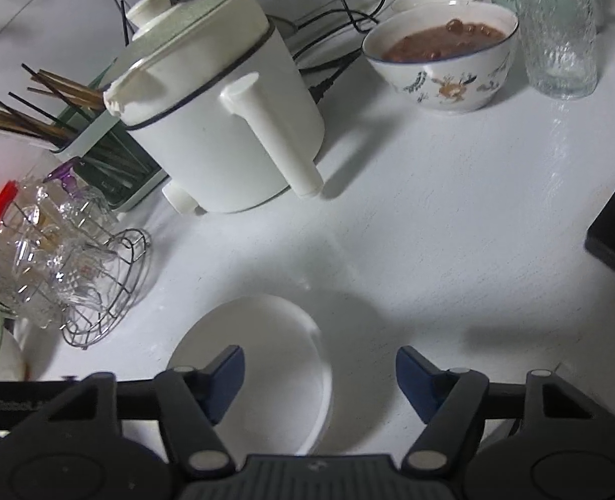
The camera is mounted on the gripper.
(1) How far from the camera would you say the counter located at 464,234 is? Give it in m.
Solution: It's about 0.237 m away.
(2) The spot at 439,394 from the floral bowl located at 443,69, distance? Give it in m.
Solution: Looks like 0.244 m.
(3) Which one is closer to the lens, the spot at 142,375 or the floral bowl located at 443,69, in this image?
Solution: That's the floral bowl located at 443,69.
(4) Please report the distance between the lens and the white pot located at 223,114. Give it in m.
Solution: The white pot located at 223,114 sits about 0.270 m away.
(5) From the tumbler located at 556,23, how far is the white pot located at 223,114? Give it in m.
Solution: About 0.294 m.
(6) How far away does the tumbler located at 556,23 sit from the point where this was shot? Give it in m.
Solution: Around 0.219 m.
